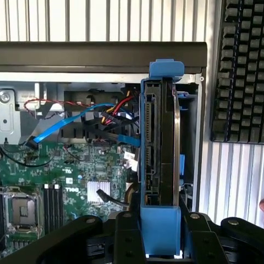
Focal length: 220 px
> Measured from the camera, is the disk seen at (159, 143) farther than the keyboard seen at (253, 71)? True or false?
False
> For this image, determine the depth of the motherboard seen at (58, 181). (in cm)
About 43.2 centimetres
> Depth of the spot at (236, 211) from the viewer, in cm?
About 42.8 centimetres
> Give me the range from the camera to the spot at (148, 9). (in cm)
About 40.2 centimetres
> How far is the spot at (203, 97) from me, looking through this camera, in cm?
About 24.5 centimetres
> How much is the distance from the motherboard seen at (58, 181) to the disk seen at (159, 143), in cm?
About 36.7 centimetres
